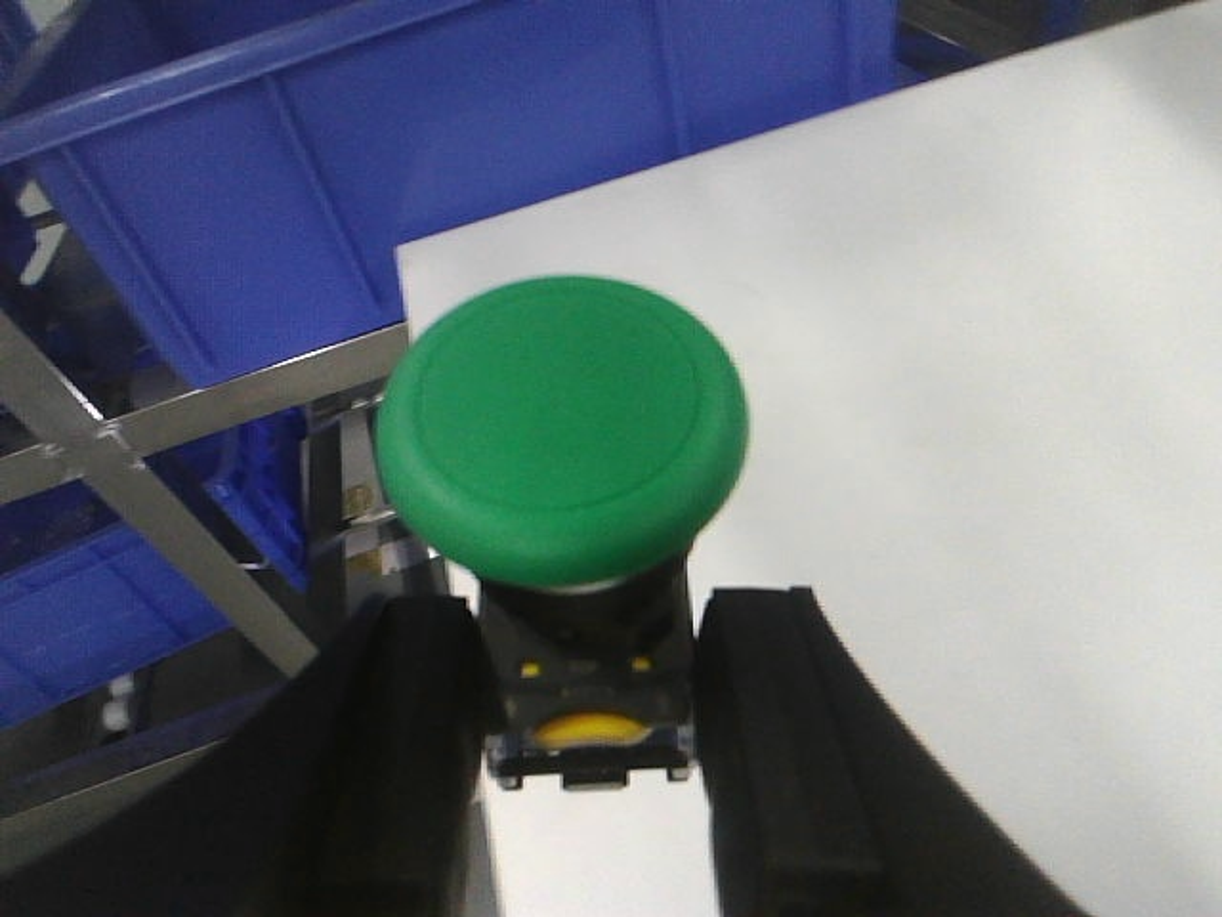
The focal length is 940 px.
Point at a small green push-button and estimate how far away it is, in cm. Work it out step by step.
Pixel: (562, 421)
Edges: (377, 431), (745, 431)
Size in the image = 745 - 377 = 368 px
Physical size ≈ 3.7 cm
Distance from the camera = focal length × physical size / size in the image = 940 × 3.7 / 368 = 9.5 cm
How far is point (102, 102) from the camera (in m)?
0.43
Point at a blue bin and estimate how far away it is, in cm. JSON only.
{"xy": [243, 157], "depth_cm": 46.4}
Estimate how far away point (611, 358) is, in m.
0.10
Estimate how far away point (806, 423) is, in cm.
38.4
